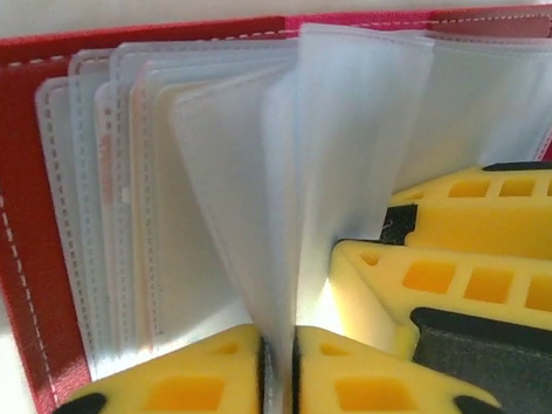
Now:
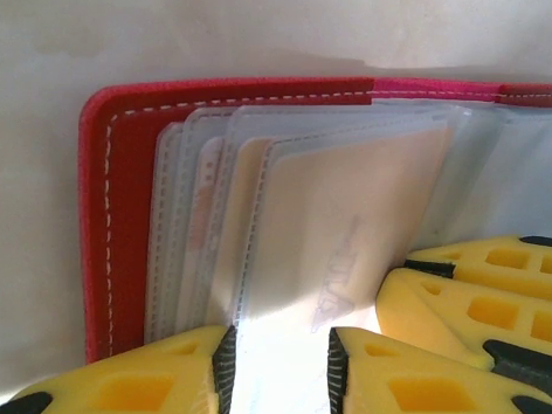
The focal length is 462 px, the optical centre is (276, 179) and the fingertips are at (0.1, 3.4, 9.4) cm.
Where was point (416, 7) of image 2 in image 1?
out of view
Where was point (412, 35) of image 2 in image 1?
out of view
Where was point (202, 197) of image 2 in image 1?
[106, 147]
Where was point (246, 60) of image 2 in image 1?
[134, 2]
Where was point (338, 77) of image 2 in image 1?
[241, 18]
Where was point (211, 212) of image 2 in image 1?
[114, 162]
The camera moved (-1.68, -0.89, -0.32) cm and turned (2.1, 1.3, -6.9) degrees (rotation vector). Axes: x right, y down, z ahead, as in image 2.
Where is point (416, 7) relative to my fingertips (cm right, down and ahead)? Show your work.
Match in image 1: out of view, so can't triangulate
Depth by eye ≈ 9.6 cm
Right of the camera = (x − centre x) × depth / focal length = (416 − 276) × 9.6 / 462 = 2.9 cm
Down from the camera = (y − centre y) × depth / focal length = (7 − 179) × 9.6 / 462 = -3.6 cm
Offset = (right, down, depth) − fingertips = (2.9, -3.6, 9.6) − (0.1, 3.4, 9.4) = (2.8, -7.0, 0.2) cm
If I closed now, would that point be between the fingertips? no
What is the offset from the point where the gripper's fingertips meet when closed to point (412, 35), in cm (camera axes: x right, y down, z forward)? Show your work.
Match in image 1: out of view, so can't triangulate
Depth by eye ≈ 9.8 cm
Right of the camera = (x − centre x) × depth / focal length = (412 − 276) × 9.8 / 462 = 2.9 cm
Down from the camera = (y − centre y) × depth / focal length = (35 − 179) × 9.8 / 462 = -3.1 cm
Offset = (right, down, depth) − fingertips = (2.9, -3.1, 9.8) − (0.1, 3.4, 9.4) = (2.8, -6.5, 0.4) cm
If I closed now, would that point be between the fingertips? no
